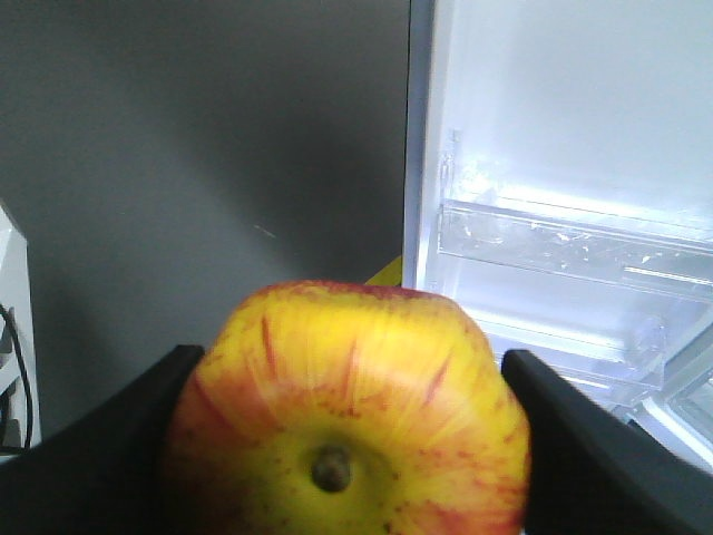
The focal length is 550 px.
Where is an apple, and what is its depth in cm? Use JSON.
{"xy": [345, 409], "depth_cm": 8.7}
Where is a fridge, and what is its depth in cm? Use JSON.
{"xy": [560, 125], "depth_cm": 44.9}
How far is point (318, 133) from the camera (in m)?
1.550
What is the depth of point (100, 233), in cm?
139.6
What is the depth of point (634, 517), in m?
0.068
